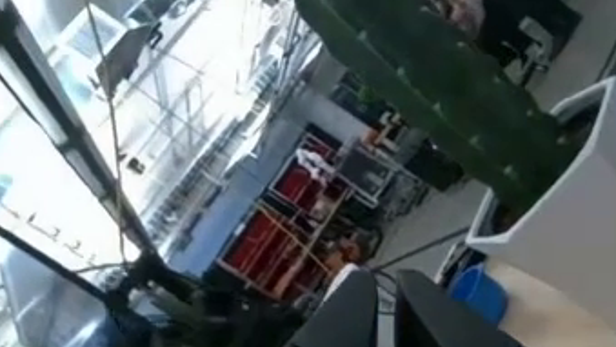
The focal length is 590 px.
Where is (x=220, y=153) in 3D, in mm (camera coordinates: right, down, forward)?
(-670, -151, 4624)

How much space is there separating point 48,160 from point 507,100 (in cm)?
397.6

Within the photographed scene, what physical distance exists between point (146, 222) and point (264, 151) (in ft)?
3.449

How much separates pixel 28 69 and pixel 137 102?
1841 millimetres

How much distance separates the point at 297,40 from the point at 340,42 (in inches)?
174.40

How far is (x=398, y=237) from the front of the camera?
516.0cm

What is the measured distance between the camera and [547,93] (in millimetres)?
4335

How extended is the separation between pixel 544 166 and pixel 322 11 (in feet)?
0.563

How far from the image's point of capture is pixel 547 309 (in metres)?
0.555

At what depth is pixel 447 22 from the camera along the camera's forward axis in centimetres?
37.4

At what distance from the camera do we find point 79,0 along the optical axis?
3.423 m

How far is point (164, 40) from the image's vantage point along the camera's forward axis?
4.287m

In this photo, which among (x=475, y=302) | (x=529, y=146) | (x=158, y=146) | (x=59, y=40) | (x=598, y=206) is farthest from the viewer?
(x=158, y=146)

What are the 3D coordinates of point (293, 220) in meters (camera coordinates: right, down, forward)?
(-0.108, 0.378, 4.678)

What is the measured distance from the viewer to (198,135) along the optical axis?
4.559m

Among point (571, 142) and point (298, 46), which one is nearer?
point (571, 142)

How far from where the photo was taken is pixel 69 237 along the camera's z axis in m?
4.307

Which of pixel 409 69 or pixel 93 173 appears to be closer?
pixel 409 69

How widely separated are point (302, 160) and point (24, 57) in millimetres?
2529

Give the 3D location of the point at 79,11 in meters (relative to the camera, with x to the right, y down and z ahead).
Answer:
(-1.316, -0.930, 3.477)

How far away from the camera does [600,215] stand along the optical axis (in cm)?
32.9

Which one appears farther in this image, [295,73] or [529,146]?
[295,73]

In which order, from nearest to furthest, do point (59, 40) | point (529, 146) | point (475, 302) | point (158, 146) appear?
point (529, 146)
point (475, 302)
point (59, 40)
point (158, 146)
